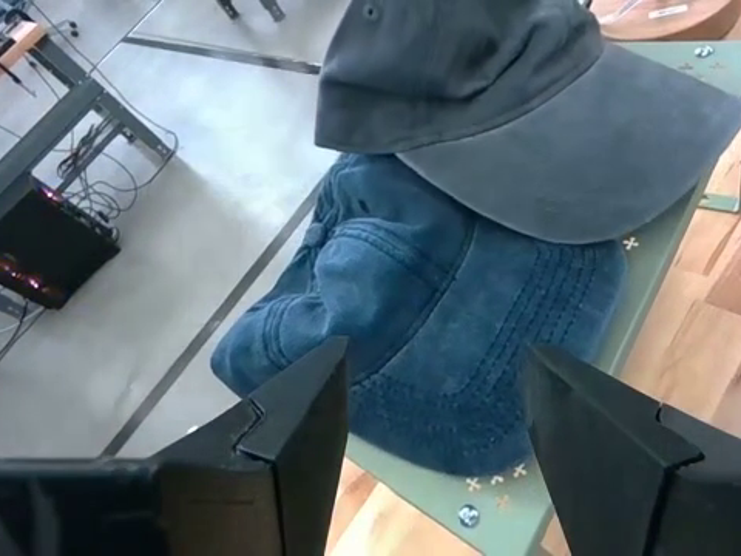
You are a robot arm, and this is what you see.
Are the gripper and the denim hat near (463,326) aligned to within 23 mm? nope
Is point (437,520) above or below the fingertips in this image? below
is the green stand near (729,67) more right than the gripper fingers yep
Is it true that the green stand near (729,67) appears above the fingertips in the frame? yep
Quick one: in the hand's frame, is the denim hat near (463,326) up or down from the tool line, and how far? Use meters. 0.04 m down
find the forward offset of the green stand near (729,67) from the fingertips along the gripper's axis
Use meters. 0.22 m
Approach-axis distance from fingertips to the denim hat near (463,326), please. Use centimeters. 11 cm
